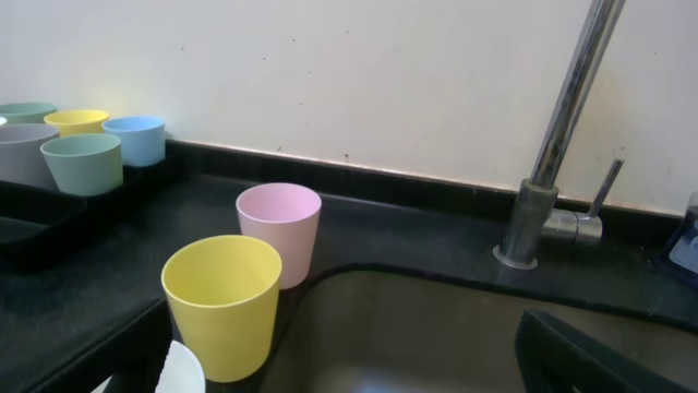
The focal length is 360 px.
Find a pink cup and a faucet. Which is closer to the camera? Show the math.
Pink cup: at (281, 231), depth ≈ 30.0 cm
Faucet: at (556, 164), depth ≈ 35.6 cm
Compare the depths: 30.0 < 35.6
Closer to the camera: pink cup
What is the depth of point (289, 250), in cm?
31.3
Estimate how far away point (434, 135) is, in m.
0.48
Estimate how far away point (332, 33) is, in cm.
45.0
